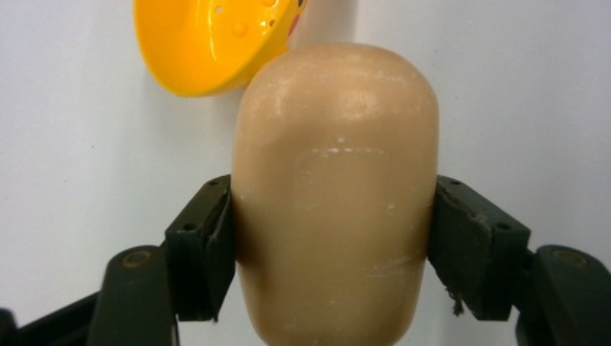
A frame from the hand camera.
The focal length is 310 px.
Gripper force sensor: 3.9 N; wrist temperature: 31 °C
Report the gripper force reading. The gripper force sensor reads 3.9 N.
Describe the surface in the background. It is a plain, smooth, whitish-grey surface with a few tiny specks.
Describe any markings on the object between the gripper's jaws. It has a faint rectangular outline and some small pale scuffs on its smooth, slightly shiny surface.
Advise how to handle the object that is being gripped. Keep a steady, even grip on both sides, since its smooth, rounded surface could slip.
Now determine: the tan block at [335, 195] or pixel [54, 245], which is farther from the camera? pixel [54, 245]
